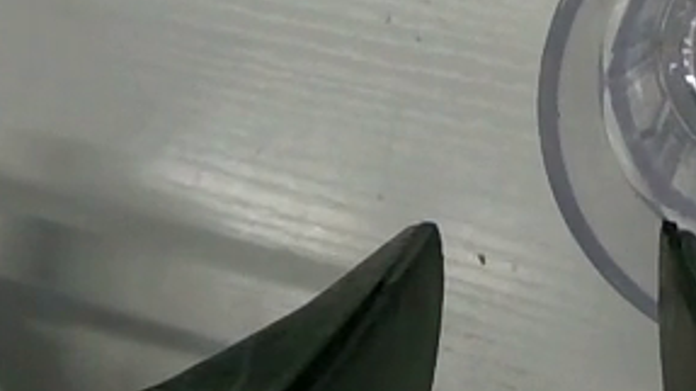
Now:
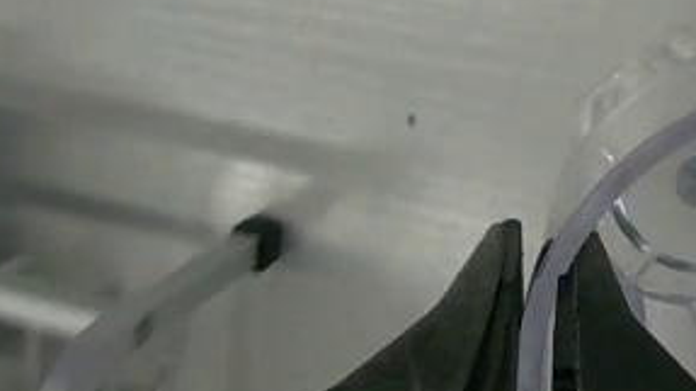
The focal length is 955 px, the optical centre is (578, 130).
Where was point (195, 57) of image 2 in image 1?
[257, 178]
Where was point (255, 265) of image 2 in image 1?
out of view
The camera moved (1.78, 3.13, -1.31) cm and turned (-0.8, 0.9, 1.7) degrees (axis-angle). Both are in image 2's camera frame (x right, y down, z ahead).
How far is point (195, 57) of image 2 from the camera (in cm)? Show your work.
In image 1: (257, 178)
Lens distortion: small
With the camera's turn undone = (257, 178) rotated by (0.8, -0.9, -1.7) degrees = (242, 175)
Shift in y = 175 - 57 = 118 px
Pixels from centre = 175 - 130 = 45 px
Depth = (focal length * move down - pixels from centre * move ahead) / shift = (955 * 3.13 - 45 * (-1.31)) / 118 = (2989.15 - (-58.95)) / 118 = 3048.1 / 118 = 25.8 cm
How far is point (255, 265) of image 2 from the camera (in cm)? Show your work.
In image 1: out of view, so can't triangulate
Depth: about 26.5 cm
